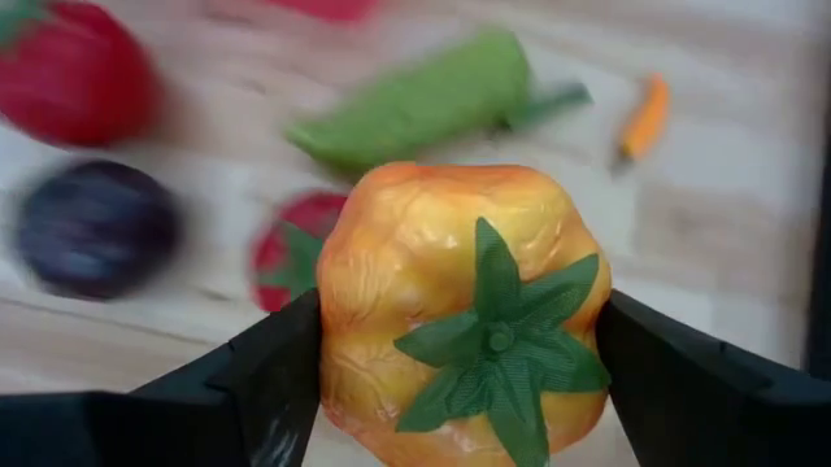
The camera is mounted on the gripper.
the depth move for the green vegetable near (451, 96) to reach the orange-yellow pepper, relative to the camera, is closer
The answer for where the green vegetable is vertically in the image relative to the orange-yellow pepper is up.
